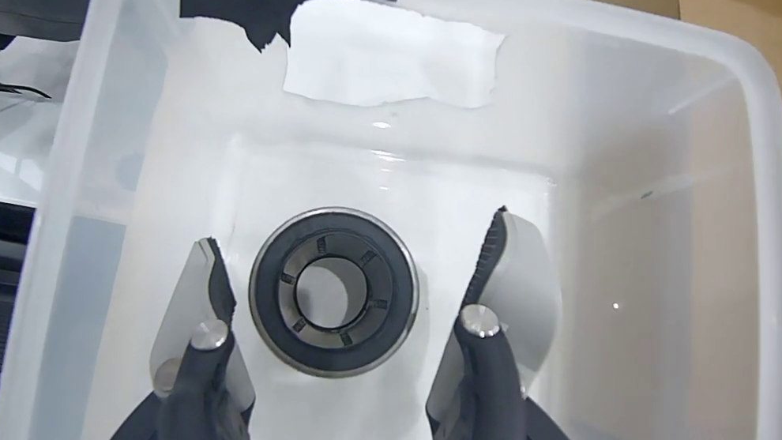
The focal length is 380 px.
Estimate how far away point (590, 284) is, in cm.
17.0
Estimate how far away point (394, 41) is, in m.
0.119
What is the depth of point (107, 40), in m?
0.093
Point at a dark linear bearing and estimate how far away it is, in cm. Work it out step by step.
Pixel: (353, 347)
Endpoints: (250, 292), (417, 292)
Size in the image = 417 - 250 = 167 px
Physical size ≈ 4.9 cm
Distance from the camera = focal length * physical size / size in the image = 380 * 4.9 / 167 = 11.1 cm
